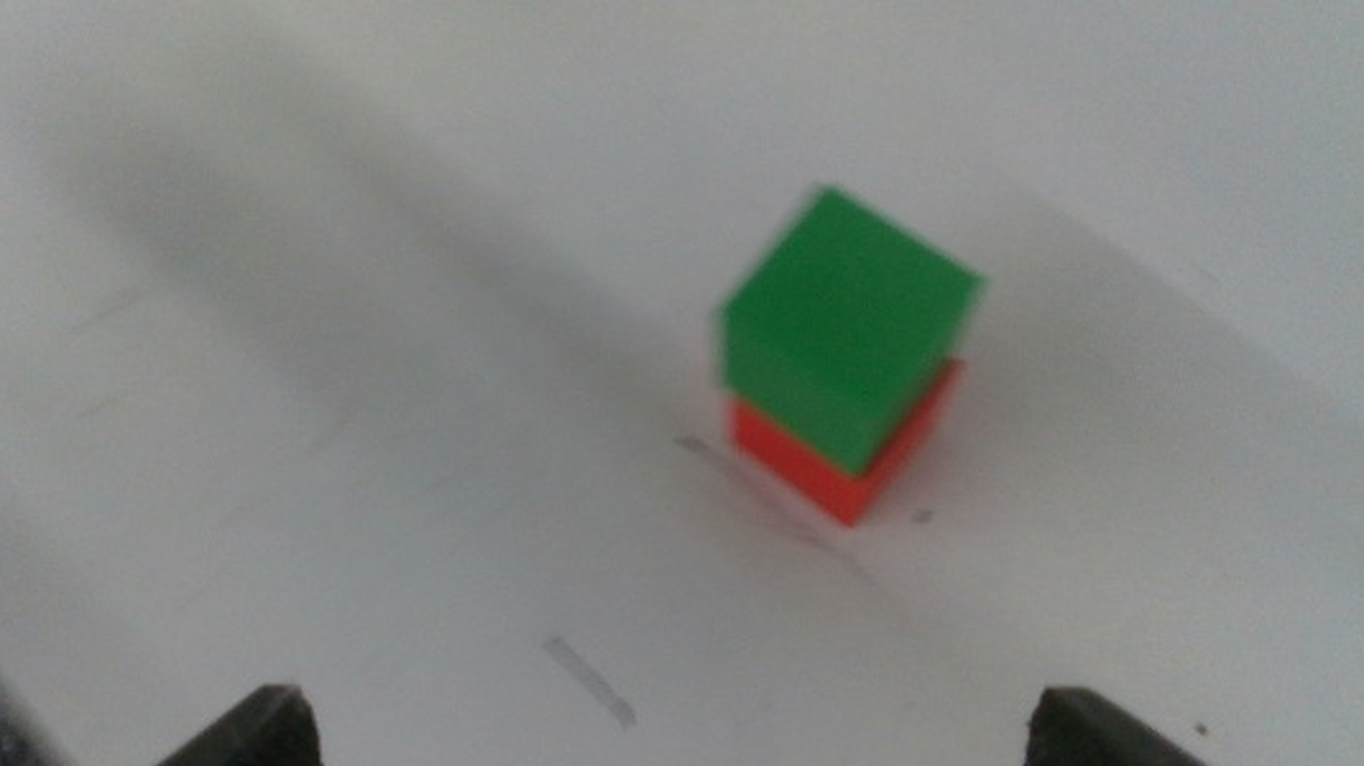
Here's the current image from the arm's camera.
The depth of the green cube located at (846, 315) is 31.9 cm.
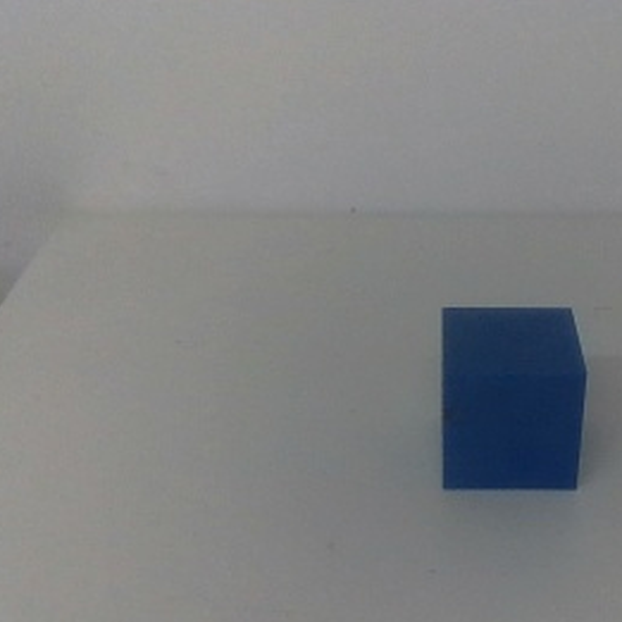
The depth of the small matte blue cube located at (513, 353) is 37.8 cm.
